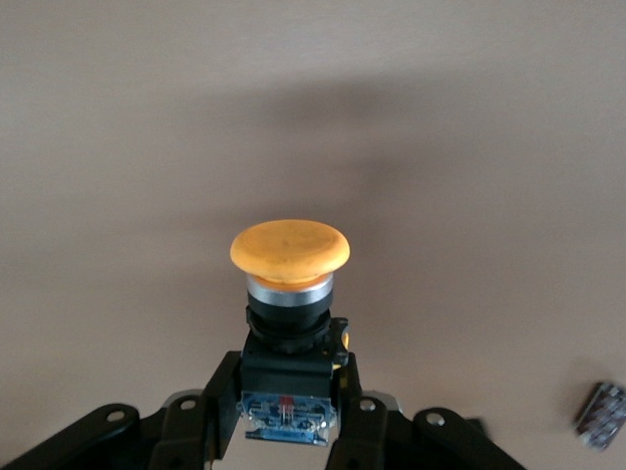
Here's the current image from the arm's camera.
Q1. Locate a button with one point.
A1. (290, 251)

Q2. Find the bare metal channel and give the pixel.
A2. not in the image

